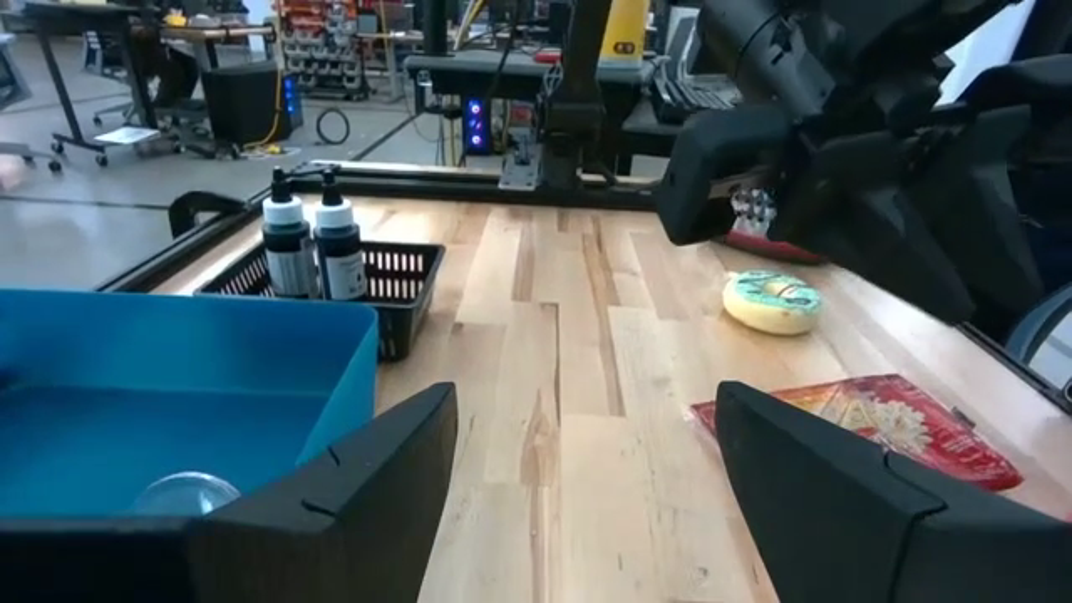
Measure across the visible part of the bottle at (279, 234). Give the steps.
Actual size: about 3.3 cm
Opposite edges: (263, 237), (309, 230)
Apparent size = sqrt((309 - 263)^2 + (237 - 230)^2) = 47 px
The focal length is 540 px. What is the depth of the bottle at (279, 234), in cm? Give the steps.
Distance = focal length * actual size / apparent size = 540 * 3.3 / 47 = 37.9 cm
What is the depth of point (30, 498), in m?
0.273
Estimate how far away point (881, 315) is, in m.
0.505
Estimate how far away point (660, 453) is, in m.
0.328
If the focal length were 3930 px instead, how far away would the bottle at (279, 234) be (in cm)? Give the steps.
Distance = focal length * actual size / apparent size = 3930 * 3.3 / 47 = 275.9 cm
